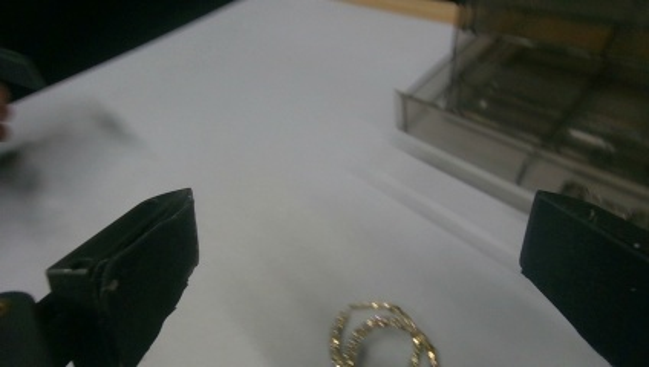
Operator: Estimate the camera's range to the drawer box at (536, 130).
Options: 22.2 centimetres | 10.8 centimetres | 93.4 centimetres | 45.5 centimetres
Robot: 22.2 centimetres
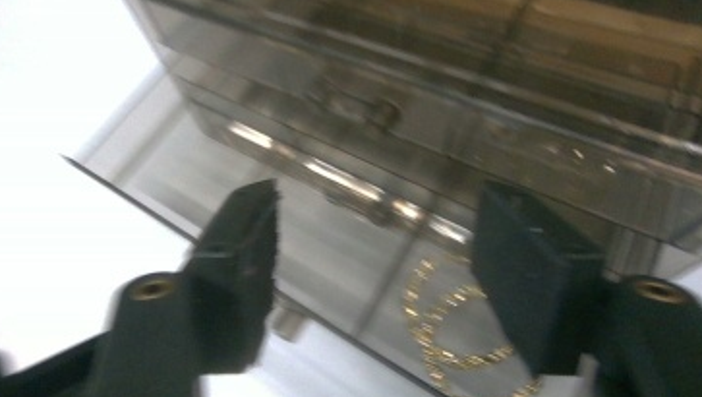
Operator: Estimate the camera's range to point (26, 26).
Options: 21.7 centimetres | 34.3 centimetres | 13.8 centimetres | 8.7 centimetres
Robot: 34.3 centimetres
